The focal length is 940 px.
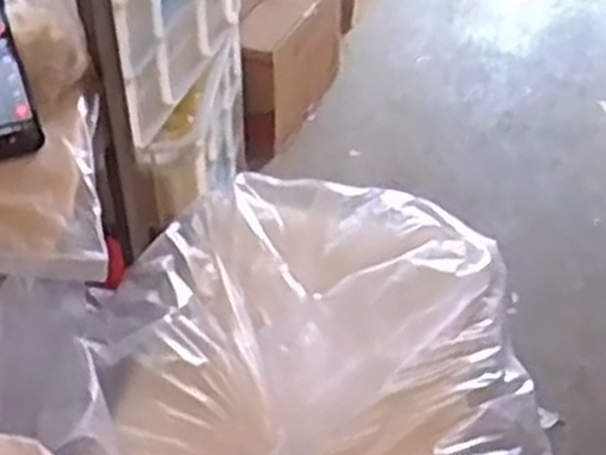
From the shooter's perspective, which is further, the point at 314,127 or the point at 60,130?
the point at 314,127

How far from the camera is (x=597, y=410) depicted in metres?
1.24

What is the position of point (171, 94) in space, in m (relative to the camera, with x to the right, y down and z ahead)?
(-0.168, -0.170, 1.205)

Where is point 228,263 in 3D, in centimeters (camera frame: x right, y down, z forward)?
(-7.7, 3.7, 98.6)

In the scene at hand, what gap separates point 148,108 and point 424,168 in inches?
25.82

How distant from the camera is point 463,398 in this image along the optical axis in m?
0.86

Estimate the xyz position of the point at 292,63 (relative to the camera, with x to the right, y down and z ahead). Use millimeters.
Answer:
(-19, -293, 1678)

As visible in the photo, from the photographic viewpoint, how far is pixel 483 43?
1.99m

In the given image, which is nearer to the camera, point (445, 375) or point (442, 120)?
point (445, 375)

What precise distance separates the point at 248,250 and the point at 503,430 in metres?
0.30

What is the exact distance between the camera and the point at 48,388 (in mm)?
840

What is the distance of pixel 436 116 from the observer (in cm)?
179.9

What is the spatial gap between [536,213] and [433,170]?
0.19 meters

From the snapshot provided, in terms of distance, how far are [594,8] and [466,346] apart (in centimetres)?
141.7

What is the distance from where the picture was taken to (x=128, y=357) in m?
0.82

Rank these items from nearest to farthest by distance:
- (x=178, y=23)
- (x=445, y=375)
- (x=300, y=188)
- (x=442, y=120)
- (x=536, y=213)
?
(x=445, y=375), (x=300, y=188), (x=178, y=23), (x=536, y=213), (x=442, y=120)

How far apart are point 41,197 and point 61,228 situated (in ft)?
0.11

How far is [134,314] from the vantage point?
2.890 ft

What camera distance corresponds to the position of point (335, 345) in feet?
2.73

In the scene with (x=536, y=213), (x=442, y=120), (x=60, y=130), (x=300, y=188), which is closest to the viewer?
(x=60, y=130)

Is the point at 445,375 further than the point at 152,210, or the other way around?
the point at 152,210

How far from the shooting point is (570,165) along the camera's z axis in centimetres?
172.5

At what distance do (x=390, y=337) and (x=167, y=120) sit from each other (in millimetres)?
499
